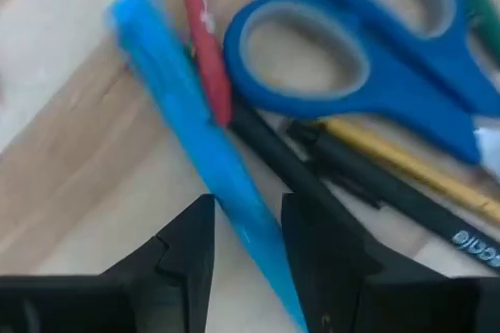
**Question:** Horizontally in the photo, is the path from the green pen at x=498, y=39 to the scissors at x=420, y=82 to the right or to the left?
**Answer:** left

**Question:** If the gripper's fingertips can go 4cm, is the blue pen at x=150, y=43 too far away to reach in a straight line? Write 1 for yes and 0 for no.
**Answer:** 1

